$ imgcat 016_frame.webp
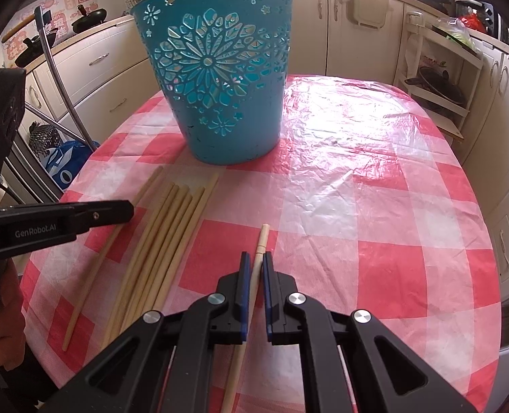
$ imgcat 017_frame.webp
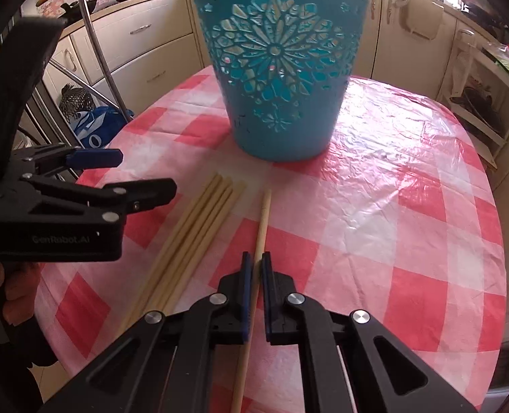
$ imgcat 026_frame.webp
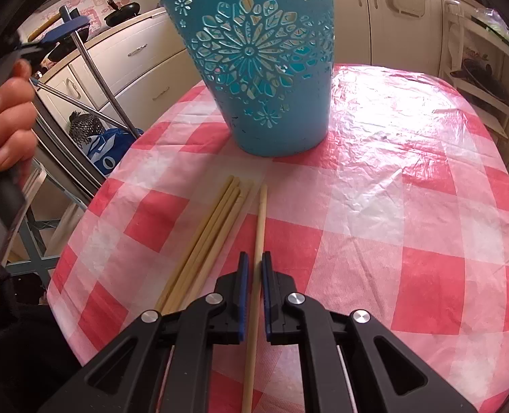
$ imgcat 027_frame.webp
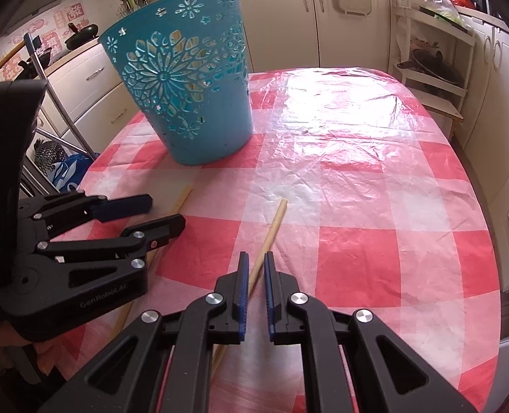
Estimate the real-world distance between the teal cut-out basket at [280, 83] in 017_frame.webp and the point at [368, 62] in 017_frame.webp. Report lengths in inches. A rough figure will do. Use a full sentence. Going straight from the teal cut-out basket at [280, 83] in 017_frame.webp to the point at [368, 62] in 017_frame.webp covers 41 in.
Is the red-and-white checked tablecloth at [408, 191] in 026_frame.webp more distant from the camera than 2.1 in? yes
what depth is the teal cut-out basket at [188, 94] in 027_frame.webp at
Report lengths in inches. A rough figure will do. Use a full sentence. The teal cut-out basket at [188, 94] in 027_frame.webp lies at roughly 5 in from the camera.
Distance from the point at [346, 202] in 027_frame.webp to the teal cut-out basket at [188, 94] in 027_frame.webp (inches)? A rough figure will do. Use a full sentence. As the crow flies, the teal cut-out basket at [188, 94] in 027_frame.webp to the point at [346, 202] in 027_frame.webp is 6 in.
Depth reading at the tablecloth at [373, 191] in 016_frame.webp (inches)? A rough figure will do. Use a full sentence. The camera sees the tablecloth at [373, 191] in 016_frame.webp at a depth of 6 in.
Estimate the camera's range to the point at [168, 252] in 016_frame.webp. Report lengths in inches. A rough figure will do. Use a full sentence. The range from the camera to the point at [168, 252] in 016_frame.webp is 5 in.
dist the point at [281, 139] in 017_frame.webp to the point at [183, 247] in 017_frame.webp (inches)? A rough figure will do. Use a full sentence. distance from the point at [281, 139] in 017_frame.webp to the point at [183, 247] in 017_frame.webp is roughly 4 in
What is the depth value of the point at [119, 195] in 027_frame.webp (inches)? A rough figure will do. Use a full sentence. From the lens, the point at [119, 195] in 027_frame.webp is about 8 in away.
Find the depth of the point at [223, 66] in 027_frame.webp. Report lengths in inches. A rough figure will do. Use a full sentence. The point at [223, 66] in 027_frame.webp sits 5 in from the camera.
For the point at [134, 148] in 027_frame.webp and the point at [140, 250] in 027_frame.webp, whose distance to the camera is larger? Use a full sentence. For the point at [134, 148] in 027_frame.webp versus the point at [140, 250] in 027_frame.webp, the deeper object is the point at [134, 148] in 027_frame.webp.
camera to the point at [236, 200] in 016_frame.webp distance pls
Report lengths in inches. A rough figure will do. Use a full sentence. Relative to the camera, the point at [236, 200] in 016_frame.webp sits at a depth of 6 in.
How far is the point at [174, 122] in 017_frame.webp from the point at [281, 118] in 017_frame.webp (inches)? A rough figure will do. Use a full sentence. The distance of the point at [174, 122] in 017_frame.webp from the point at [281, 118] in 017_frame.webp is about 6 in.
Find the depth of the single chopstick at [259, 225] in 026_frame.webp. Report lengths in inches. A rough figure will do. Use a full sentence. The range from the camera to the single chopstick at [259, 225] in 026_frame.webp is 6 in.
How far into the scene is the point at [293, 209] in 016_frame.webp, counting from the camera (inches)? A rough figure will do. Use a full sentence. The estimated depth of the point at [293, 209] in 016_frame.webp from the camera is 6 in.
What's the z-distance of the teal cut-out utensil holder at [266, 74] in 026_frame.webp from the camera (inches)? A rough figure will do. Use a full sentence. The teal cut-out utensil holder at [266, 74] in 026_frame.webp is at a depth of 4 in.
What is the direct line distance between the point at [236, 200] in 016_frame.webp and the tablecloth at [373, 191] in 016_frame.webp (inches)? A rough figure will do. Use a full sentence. Going straight from the point at [236, 200] in 016_frame.webp to the tablecloth at [373, 191] in 016_frame.webp covers 5 in.
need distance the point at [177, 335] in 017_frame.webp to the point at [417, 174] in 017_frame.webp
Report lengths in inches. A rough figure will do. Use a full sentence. The Euclidean distance from the point at [177, 335] in 017_frame.webp to the point at [417, 174] in 017_frame.webp measures 9 in.
